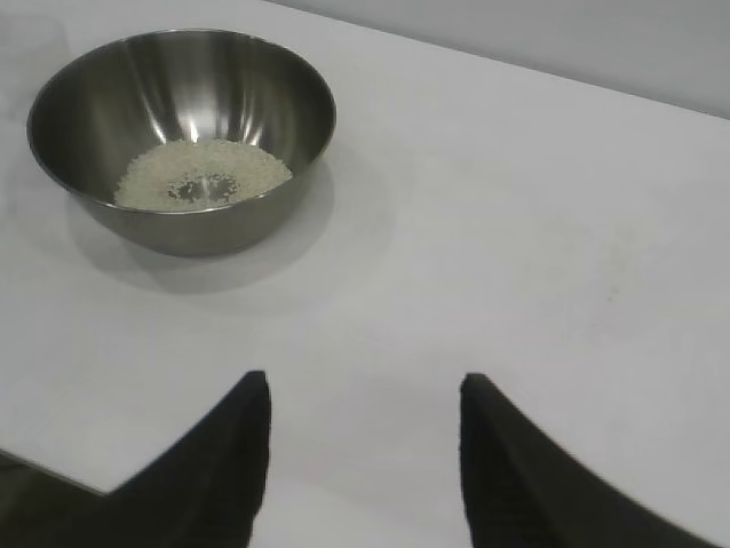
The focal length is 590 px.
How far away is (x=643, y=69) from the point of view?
0.653m

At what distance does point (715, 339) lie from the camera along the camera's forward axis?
447 millimetres

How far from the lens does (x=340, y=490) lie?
0.360 meters

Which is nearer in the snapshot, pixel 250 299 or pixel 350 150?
pixel 250 299

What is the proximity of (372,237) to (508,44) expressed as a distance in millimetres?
354

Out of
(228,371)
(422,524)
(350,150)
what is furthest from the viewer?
(350,150)

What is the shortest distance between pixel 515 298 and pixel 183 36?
0.357 metres

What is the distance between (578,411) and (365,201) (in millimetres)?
244

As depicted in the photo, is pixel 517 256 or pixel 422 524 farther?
pixel 517 256

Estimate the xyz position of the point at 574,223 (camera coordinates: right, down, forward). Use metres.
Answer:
(0.185, -0.045, 0.518)

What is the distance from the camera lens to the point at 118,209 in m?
0.372

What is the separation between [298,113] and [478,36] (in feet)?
1.026

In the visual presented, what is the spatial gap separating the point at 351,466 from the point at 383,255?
176 millimetres

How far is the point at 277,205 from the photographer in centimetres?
42.1

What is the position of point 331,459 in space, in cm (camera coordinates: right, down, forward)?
(-2.1, 11.6, 37.1)

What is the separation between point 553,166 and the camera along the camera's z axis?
568 millimetres

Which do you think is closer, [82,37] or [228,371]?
[228,371]

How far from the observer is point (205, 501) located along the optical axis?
7.8 cm

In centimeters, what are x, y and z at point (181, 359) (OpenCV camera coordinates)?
(-12.7, 5.9, 40.9)

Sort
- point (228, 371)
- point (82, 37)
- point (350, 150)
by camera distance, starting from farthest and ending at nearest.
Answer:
point (82, 37), point (350, 150), point (228, 371)

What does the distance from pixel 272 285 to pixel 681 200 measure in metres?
0.383

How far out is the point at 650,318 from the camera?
456 millimetres

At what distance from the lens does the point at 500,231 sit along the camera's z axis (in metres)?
0.506
